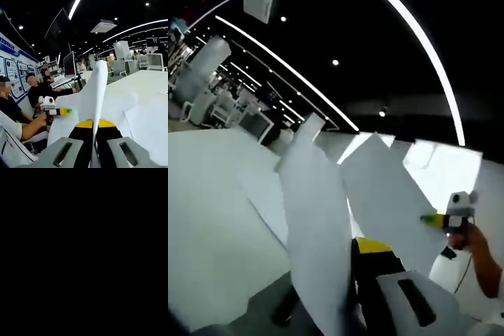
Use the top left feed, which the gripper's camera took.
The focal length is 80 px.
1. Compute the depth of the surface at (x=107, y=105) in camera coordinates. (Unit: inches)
Approx. 14.6 in.
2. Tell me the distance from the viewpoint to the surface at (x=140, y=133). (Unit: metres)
Approx. 0.146 m.
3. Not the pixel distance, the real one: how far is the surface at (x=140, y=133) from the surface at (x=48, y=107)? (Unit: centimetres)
Approx. 40.0 cm.
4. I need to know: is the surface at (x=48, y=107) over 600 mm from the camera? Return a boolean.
False
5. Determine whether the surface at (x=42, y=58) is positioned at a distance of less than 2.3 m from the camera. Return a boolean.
False
